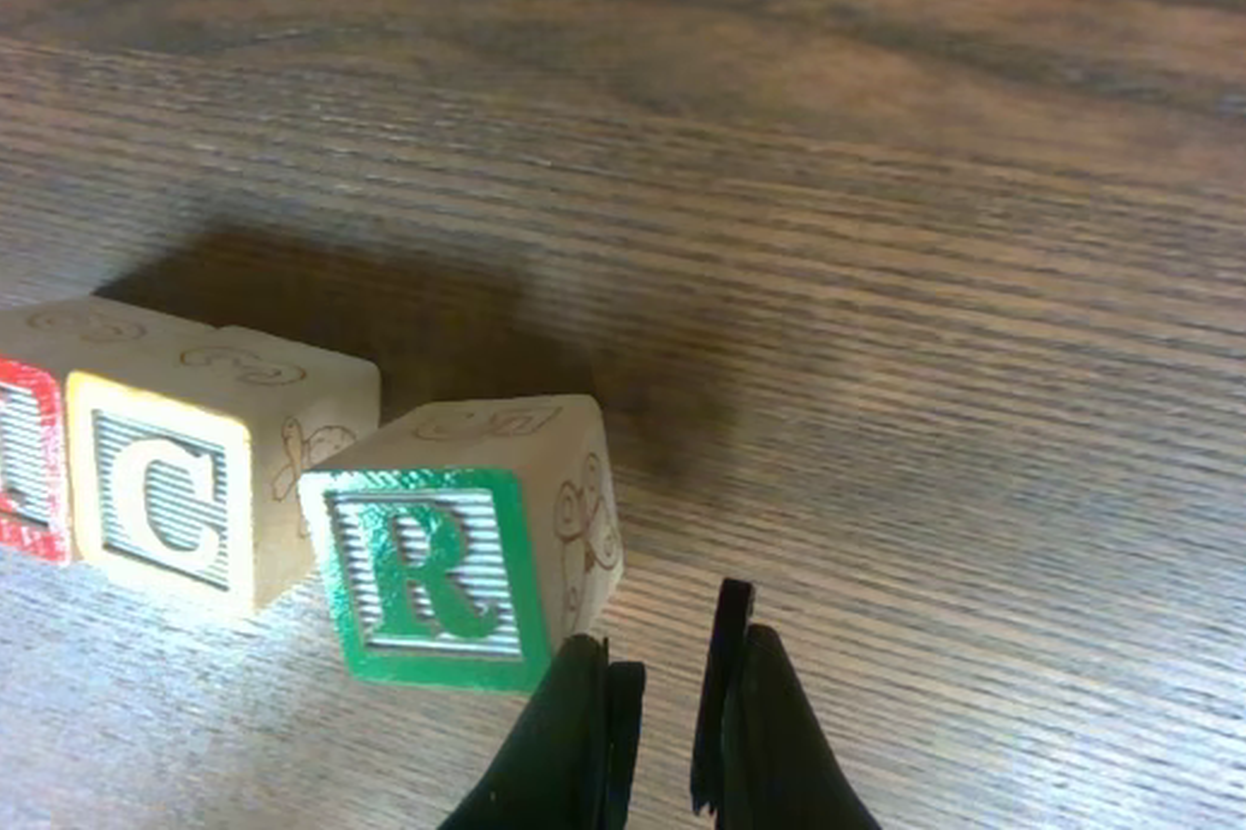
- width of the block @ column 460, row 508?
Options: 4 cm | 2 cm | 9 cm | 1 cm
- 4 cm
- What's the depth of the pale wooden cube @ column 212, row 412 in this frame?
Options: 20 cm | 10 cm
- 10 cm
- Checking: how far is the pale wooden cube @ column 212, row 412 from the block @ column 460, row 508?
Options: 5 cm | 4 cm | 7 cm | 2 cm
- 4 cm
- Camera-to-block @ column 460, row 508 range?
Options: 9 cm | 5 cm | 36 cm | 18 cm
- 9 cm
